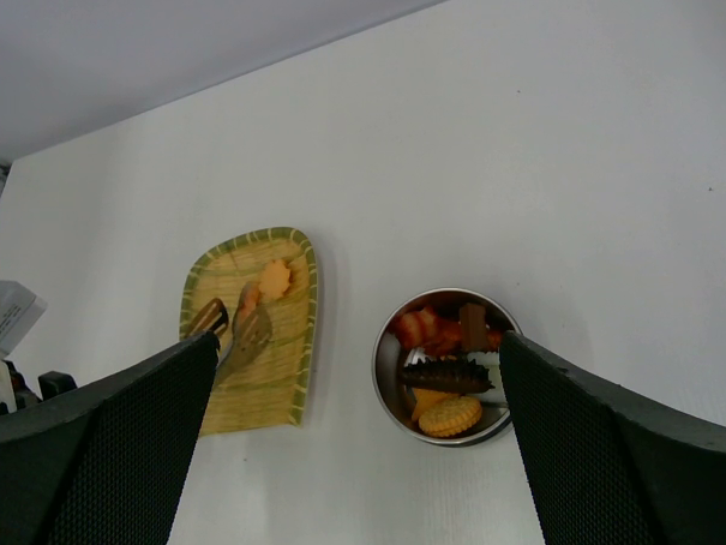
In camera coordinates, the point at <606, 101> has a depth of 17.6 inches.
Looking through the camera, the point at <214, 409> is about 18.1 inches away.
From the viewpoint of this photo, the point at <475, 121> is 19.7 inches away.
